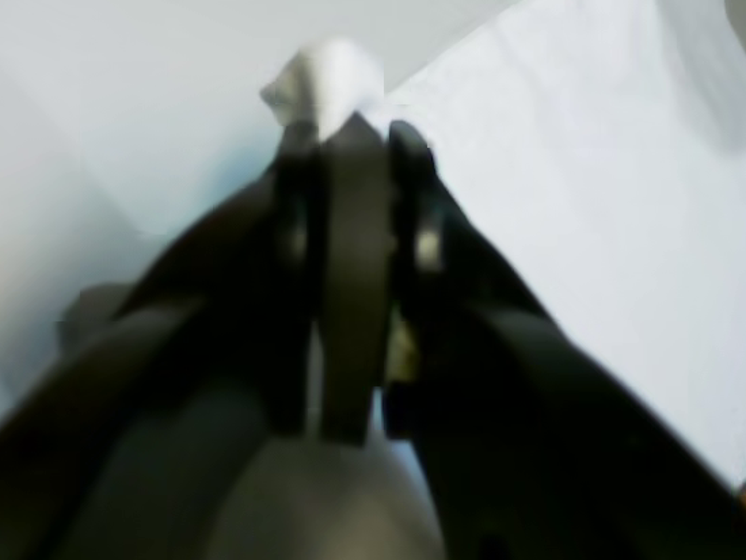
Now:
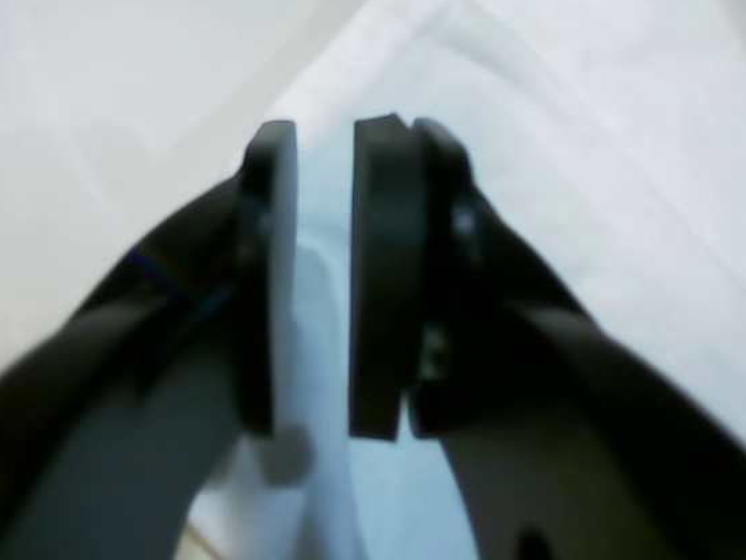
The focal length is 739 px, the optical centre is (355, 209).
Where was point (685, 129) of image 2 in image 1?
[637, 143]
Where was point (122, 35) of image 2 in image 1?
out of view
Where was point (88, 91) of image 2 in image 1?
out of view
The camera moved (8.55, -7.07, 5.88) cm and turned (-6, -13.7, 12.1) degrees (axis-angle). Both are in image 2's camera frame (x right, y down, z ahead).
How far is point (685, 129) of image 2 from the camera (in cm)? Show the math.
Match in image 1: (637, 143)
Lens distortion: small
With the camera's turn undone = (637, 143) rotated by (6, 13.7, -12.1) degrees = (839, -38)
Shift in y = -38 - 129 = -167 px
Pixels from centre = -38 - 209 = -247 px
Depth = (focal length * move down - pixels from centre * move ahead) / shift = (739 * (-7.07) - (-247) * 5.88) / (-167) = (-5224.73 - (-1452.36)) / (-167) = -3772.37 / (-167) = 22.6 cm
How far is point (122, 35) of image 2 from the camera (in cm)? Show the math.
Match in image 1: out of view, so can't triangulate
Estimated depth: about 18.5 cm
